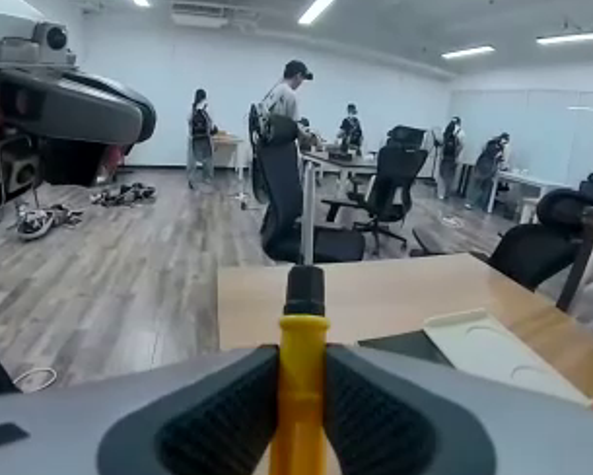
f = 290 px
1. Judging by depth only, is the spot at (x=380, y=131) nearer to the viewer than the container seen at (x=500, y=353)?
no
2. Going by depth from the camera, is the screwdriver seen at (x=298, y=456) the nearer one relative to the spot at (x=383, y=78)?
yes
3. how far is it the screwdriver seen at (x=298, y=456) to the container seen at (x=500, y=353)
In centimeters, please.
The distance is about 44.2cm.
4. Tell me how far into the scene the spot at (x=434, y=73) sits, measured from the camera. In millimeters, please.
Roughly 5248mm from the viewpoint.
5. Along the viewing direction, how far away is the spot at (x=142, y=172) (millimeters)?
The spot at (x=142, y=172) sits about 4849mm away.
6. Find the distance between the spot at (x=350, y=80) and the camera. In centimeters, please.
Looks like 503.5cm.
